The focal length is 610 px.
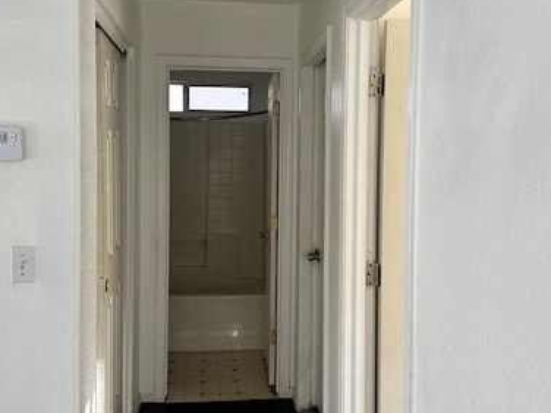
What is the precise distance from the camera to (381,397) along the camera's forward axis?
2302 millimetres

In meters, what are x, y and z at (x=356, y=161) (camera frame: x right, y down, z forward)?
(0.29, -0.16, 2.19)

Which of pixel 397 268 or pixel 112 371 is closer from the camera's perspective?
pixel 397 268

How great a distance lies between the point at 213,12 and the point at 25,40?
1708 mm

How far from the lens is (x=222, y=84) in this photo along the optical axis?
5748 millimetres

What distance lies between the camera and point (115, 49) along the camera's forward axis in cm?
267

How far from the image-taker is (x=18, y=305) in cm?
175

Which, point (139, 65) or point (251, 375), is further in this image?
point (251, 375)

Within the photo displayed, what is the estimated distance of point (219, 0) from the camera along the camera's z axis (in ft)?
10.6

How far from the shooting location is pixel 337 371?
2.39m

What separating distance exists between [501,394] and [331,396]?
4.92 feet

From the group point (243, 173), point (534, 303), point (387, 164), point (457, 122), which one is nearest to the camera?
point (534, 303)

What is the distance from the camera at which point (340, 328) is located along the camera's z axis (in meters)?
2.29

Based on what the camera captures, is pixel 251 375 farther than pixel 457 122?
Yes

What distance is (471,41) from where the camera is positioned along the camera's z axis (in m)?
1.16

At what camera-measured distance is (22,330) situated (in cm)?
175

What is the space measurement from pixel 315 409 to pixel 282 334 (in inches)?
18.0

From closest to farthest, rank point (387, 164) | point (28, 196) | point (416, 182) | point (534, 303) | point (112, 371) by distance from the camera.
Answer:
1. point (534, 303)
2. point (416, 182)
3. point (28, 196)
4. point (387, 164)
5. point (112, 371)

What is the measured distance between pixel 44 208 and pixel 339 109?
3.80 ft

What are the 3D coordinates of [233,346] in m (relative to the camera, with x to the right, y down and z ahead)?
(-0.30, 0.99, 4.36)

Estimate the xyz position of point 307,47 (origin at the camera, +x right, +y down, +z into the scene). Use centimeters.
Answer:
(16, -80, 304)

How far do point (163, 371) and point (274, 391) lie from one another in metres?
0.66

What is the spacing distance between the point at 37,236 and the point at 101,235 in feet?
2.15
